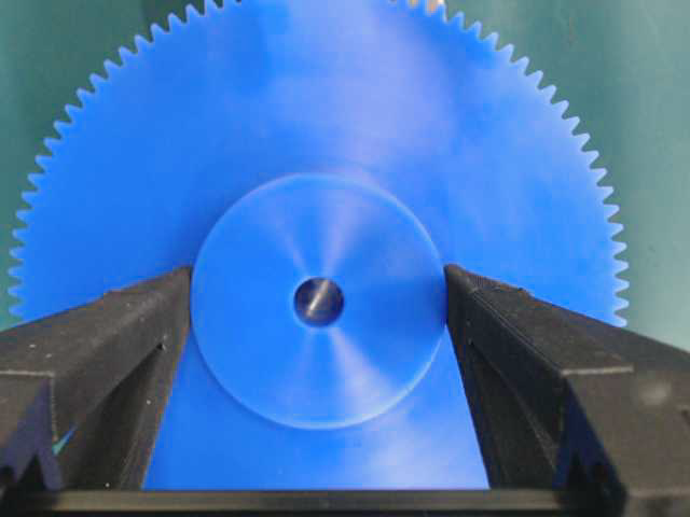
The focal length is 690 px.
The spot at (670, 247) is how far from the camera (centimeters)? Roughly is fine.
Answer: Maybe 23 cm.
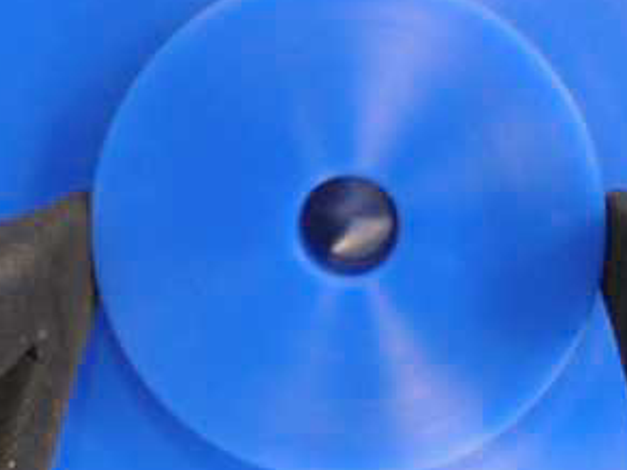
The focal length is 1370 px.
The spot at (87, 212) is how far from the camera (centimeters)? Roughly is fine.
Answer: Maybe 17 cm.
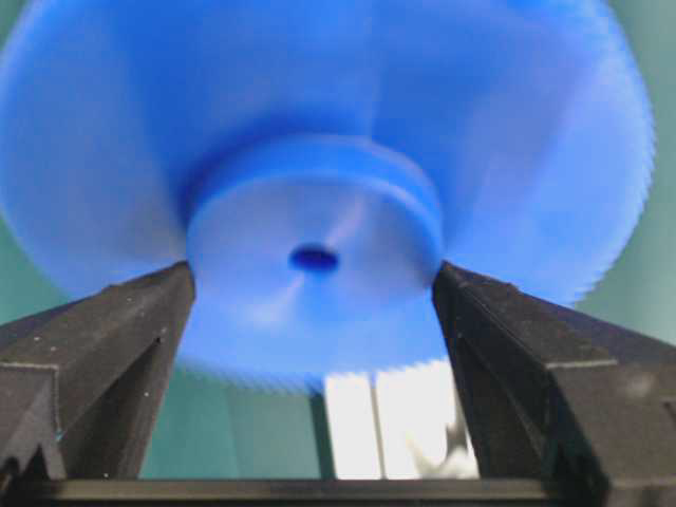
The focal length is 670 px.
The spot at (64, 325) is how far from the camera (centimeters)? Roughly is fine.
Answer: Maybe 11 cm.
